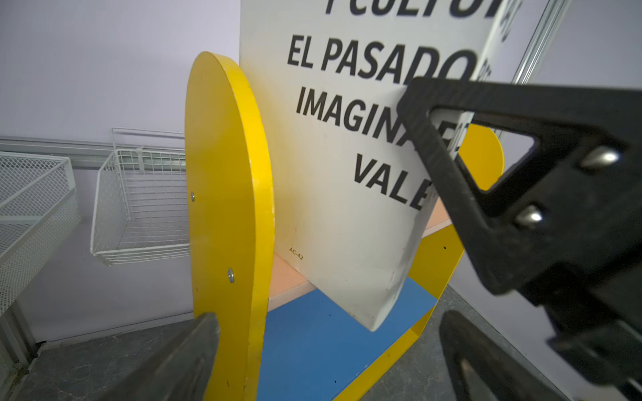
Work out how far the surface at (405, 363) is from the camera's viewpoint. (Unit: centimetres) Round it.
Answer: ~56 cm
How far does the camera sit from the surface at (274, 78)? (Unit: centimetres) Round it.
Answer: ~15 cm
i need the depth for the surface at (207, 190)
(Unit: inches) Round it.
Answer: ~8 in
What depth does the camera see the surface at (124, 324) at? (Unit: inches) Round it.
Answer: ~21 in
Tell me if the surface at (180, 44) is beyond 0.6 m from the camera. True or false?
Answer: false
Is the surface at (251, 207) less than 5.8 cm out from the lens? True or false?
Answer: false
